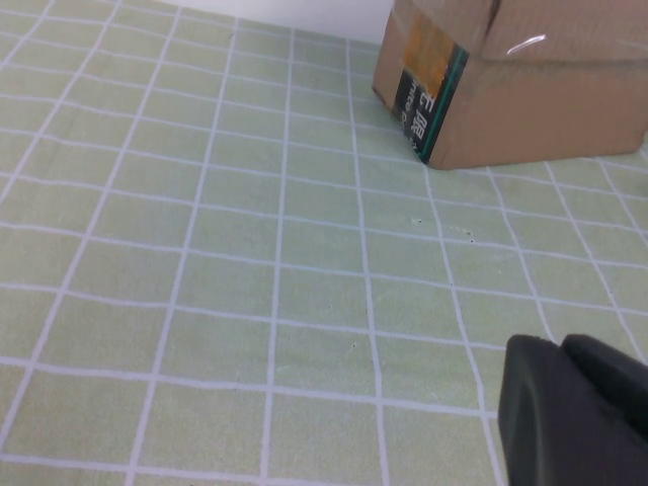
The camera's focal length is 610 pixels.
extra depth of the cardboard box located at <516, 82> over the point at <207, 334>: 10.6 centimetres.
the point at <379, 433> distance to camera: 25.5 centimetres.
camera depth of the point at <26, 173>: 33.4 centimetres.
sensor-to-point at <154, 59> distance: 45.5 centimetres.
depth at the point at <417, 351>: 29.1 centimetres.
the point at <436, 415> observed depth: 26.6 centimetres.
the point at <23, 168> camera range: 33.7 centimetres.
